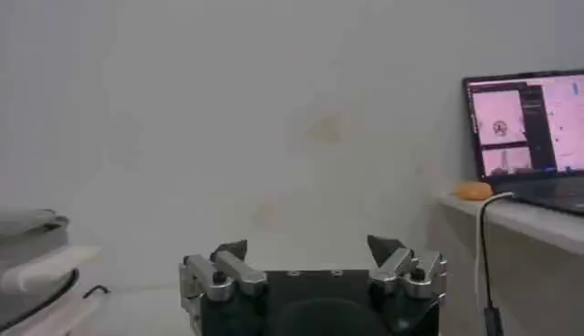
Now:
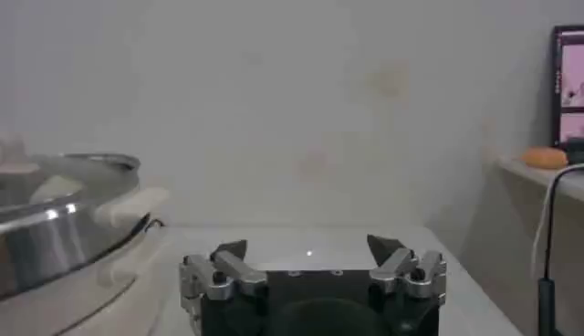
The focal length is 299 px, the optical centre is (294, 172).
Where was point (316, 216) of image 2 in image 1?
[271, 267]
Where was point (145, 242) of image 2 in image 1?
[68, 306]
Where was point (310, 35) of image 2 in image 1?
[253, 92]
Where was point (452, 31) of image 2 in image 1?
[379, 85]
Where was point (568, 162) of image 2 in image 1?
[493, 193]
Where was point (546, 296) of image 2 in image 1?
[492, 324]
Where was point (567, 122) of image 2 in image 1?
[488, 158]
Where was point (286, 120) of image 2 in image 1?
[235, 172]
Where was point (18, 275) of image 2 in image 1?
out of view
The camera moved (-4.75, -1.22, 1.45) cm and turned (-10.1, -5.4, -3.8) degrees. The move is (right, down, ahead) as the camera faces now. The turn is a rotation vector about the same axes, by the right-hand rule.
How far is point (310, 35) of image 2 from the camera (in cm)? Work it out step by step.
Same point in image 1: (253, 92)
Lens distortion: small
Without the rotation = (253, 92) rotated by (10.1, 5.4, 3.8) degrees = (287, 31)
Parallax in x = 287 - 310 = -23 px
Pixels from centre = 287 - 294 = -7 px
Depth = (focal length · move right - pixels from centre · move ahead) / parallax = (299 · (-4.75) - (-7) · 1.45) / (-23) = (-1420.25 - (-10.15)) / (-23) = -1410.1 / (-23) = 61.3 cm
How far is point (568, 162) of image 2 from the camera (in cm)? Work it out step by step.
Same point in image 1: (493, 193)
Lens distortion: small
Without the rotation = (493, 193) rotated by (10.1, 5.4, 3.8) degrees = (536, 155)
Parallax in x = 536 - 568 = -32 px
Pixels from centre = 536 - 294 = 242 px
Depth = (focal length · move right - pixels from centre · move ahead) / parallax = (299 · (-4.75) - 242 · 1.45) / (-32) = (-1420.25 - 350.9) / (-32) = -1771.15 / (-32) = 55.3 cm
